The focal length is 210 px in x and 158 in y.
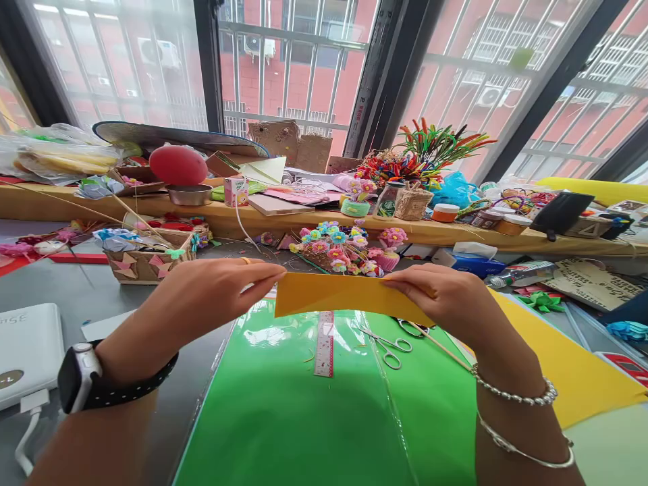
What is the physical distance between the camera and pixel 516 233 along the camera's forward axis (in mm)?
592

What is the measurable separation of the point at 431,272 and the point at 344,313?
0.791 feet

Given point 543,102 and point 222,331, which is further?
point 543,102

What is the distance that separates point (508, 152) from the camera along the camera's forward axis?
105.0 cm

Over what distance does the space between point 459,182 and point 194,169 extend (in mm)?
778

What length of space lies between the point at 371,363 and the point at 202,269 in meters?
0.297

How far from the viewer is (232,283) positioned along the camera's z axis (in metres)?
0.145

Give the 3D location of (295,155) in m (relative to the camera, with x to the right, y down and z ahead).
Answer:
(-0.139, -0.557, 1.004)

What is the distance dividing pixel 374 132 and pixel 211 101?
70.6 cm

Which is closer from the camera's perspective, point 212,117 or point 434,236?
point 434,236

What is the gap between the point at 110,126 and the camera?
647 millimetres

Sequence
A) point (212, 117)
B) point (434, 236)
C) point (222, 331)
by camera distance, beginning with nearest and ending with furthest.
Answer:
point (222, 331) < point (434, 236) < point (212, 117)

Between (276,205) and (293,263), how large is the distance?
20.0 cm

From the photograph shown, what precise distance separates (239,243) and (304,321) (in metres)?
0.335

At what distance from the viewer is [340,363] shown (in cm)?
29.7

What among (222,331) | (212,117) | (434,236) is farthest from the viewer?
(212,117)

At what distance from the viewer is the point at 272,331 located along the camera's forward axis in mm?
331

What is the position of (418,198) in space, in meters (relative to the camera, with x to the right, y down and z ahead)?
(0.241, -0.153, 0.558)

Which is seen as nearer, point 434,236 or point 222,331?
point 222,331

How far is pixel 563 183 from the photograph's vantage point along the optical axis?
3.818 feet

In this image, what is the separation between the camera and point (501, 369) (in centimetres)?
16.4

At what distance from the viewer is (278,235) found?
0.628 metres

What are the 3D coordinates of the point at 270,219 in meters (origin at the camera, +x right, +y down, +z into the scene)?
(-0.135, -0.080, 0.532)
